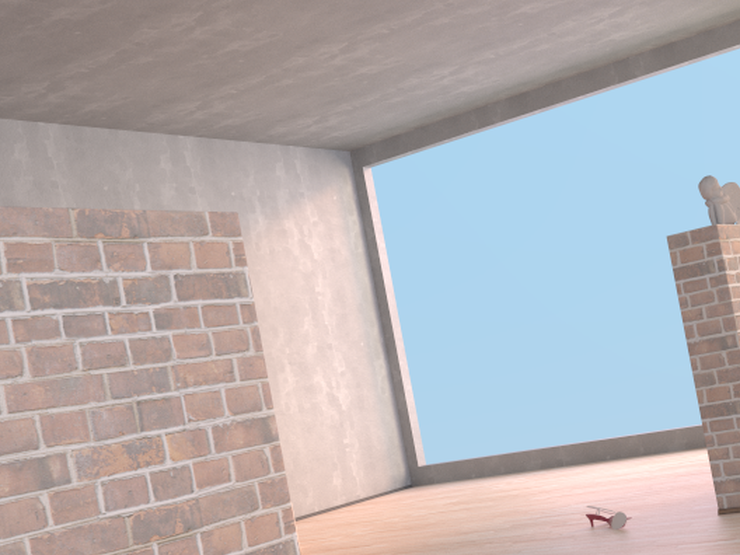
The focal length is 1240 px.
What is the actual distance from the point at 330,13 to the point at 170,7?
0.81 m

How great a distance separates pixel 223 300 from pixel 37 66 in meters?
3.93

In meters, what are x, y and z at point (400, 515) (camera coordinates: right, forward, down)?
(0.17, 6.89, 1.33)

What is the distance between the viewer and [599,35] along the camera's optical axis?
7166 millimetres

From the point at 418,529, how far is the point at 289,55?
249 centimetres

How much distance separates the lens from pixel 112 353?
2122mm

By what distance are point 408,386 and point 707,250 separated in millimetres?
4592

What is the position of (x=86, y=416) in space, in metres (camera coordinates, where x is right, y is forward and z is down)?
(-0.46, 2.05, 0.23)

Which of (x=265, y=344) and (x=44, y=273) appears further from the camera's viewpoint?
(x=265, y=344)

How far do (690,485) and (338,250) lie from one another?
373cm

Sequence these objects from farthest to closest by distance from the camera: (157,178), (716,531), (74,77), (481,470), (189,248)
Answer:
(481,470) > (157,178) > (74,77) > (716,531) > (189,248)

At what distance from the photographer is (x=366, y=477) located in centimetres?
848

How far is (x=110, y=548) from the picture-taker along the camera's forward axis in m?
2.03

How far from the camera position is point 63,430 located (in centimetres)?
201

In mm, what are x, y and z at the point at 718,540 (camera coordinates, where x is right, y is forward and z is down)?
(1130, 3942, 851)

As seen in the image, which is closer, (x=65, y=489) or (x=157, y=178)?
(x=65, y=489)

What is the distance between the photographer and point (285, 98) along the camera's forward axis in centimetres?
732

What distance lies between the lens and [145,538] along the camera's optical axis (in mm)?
2088

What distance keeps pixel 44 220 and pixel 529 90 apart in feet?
21.1

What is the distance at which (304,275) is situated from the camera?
841 centimetres

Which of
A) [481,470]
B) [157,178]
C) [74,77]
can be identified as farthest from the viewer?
[481,470]

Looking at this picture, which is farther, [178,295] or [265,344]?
[265,344]

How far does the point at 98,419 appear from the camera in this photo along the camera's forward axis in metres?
2.07
